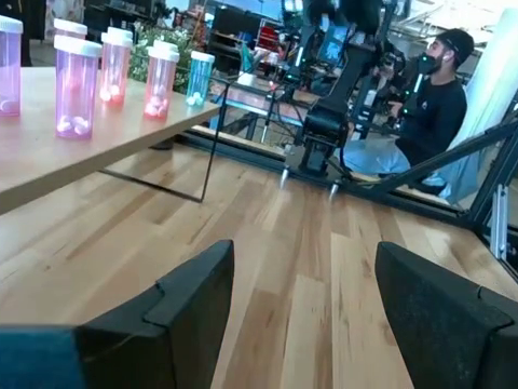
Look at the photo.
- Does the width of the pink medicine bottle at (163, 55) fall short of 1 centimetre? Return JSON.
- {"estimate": false}
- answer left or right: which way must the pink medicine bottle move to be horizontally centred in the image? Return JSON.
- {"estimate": "right"}
